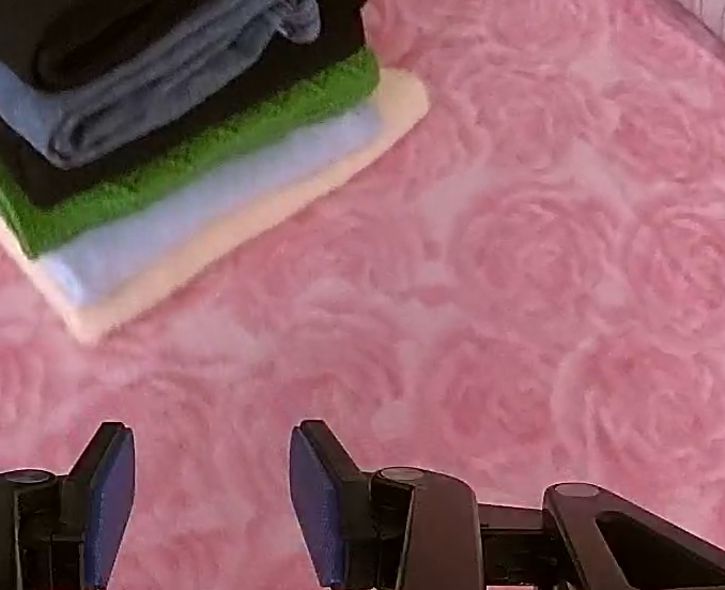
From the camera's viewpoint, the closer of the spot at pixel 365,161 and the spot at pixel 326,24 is the spot at pixel 326,24.
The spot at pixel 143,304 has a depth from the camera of 0.523m.
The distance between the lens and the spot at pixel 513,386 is 0.533m.
